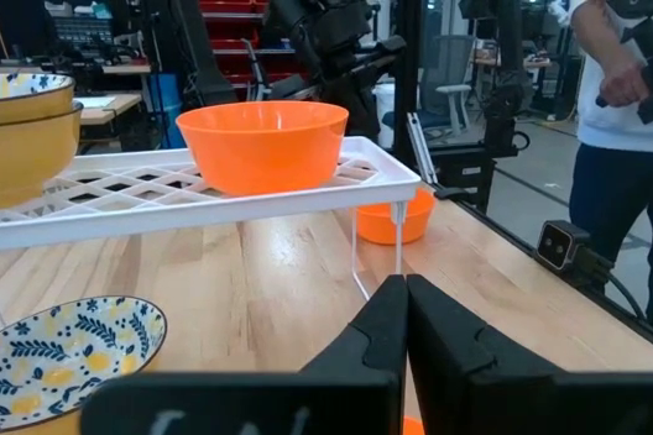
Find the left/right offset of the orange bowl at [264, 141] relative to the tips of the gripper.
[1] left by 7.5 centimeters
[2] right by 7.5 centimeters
1
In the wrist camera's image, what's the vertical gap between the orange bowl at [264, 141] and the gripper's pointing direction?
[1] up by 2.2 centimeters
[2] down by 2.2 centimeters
1
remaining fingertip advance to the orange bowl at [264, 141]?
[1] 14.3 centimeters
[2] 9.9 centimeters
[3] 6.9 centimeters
1
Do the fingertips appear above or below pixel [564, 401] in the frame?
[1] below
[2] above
2
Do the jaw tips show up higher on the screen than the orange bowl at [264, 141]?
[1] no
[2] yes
1
